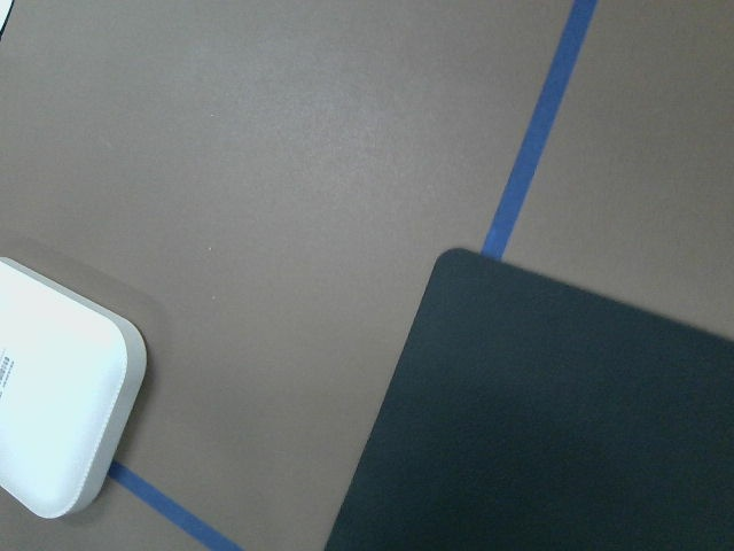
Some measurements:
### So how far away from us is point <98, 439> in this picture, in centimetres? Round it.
27

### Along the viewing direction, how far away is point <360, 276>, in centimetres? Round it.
27

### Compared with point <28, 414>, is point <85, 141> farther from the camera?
yes

